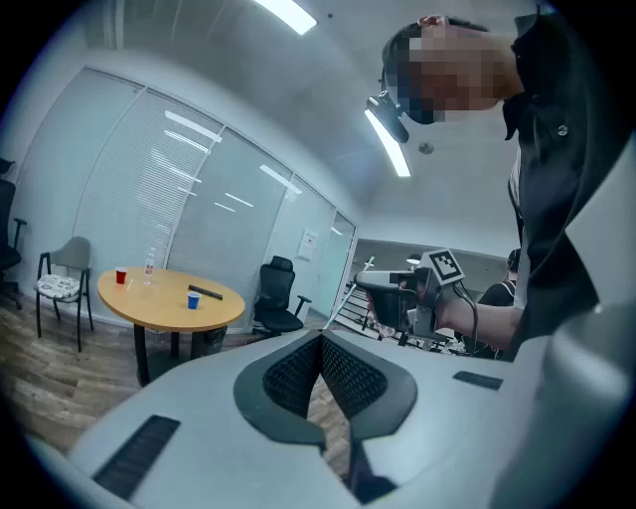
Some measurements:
Prompt: Determine whether the black remote near (205, 292) or the black office chair near (275, 299) is closer to the camera.
Response: the black remote

Prompt: Is the surface at (369, 211) out past 8 meters from the camera?
Response: no

Prompt: What's farther from the viewpoint: the surface at (221, 205) or the surface at (379, 232)?
Response: the surface at (379, 232)

Prompt: Depth to the surface at (333, 295), please.
Response: roughly 3.30 meters

Prompt: What distance separates the surface at (393, 141) from the camera?
Response: roughly 1.49 meters

Prompt: Could you estimate how far the surface at (296, 121) is from the camera?
Response: roughly 1.90 meters

Prompt: What's the depth to the surface at (249, 264)?
Response: roughly 1.81 meters

Prompt: Measure the straight-line distance from the black office chair near (275, 299) to the black remote near (205, 292).
Response: roughly 1.10 meters

